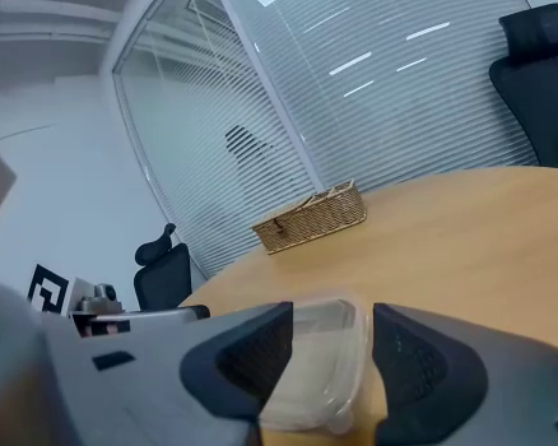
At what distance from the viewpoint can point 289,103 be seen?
2.189 ft

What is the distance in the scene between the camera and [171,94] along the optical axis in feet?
3.056

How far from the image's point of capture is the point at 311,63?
1.851 ft

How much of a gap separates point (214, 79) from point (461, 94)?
1.020m

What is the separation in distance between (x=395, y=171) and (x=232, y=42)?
2.916 feet

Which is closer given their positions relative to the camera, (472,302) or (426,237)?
(472,302)

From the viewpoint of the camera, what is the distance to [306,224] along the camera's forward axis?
0.496m

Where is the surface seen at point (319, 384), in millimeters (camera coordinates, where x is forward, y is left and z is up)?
(145, -27, -145)

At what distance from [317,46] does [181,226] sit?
129.7 centimetres

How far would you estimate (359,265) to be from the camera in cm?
28.8

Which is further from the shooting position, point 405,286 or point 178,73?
point 178,73

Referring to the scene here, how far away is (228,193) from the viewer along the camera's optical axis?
3.246 ft

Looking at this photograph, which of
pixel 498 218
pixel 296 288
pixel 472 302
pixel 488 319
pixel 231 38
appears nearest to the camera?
pixel 488 319

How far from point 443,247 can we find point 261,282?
362 millimetres

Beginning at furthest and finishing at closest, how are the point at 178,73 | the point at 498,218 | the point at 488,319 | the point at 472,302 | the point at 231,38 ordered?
the point at 178,73, the point at 231,38, the point at 498,218, the point at 472,302, the point at 488,319

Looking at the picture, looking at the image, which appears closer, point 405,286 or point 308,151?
point 405,286

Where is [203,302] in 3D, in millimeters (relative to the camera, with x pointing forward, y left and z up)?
(504, 206, -209)

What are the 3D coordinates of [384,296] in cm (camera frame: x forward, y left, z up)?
(20.2, -12.1, -9.1)

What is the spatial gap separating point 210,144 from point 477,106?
1.139 metres

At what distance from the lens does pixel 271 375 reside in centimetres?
8.8

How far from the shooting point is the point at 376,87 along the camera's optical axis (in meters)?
0.501

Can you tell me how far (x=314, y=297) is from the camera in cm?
28.2

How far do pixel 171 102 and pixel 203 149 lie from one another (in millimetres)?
370
